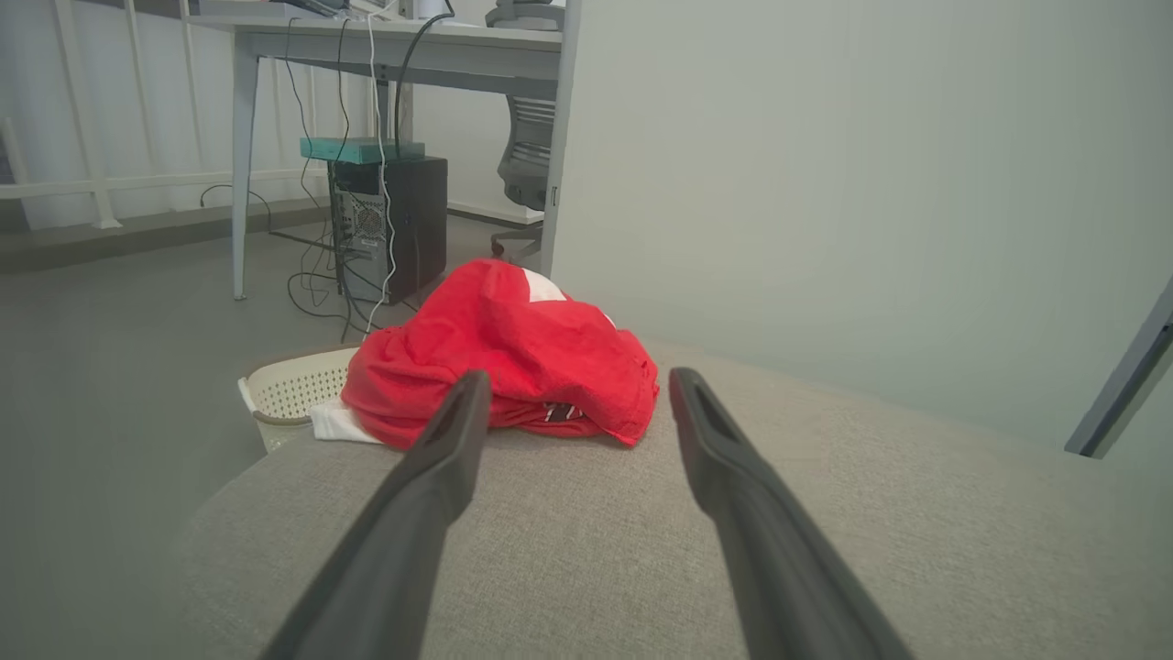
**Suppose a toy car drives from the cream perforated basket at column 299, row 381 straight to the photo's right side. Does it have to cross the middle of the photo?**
yes

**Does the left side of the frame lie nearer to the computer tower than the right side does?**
yes

